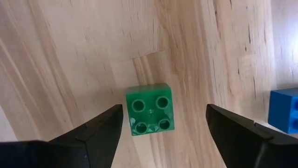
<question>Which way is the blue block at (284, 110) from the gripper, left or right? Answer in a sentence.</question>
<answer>Relative to the end effector, the blue block at (284, 110) falls on the right.</answer>
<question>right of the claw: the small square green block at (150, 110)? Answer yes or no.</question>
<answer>no</answer>
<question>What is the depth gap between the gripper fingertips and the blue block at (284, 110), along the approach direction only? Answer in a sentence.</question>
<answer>Looking down the gripper's axis, the fingertips are behind the blue block at (284, 110) by 15 mm.</answer>
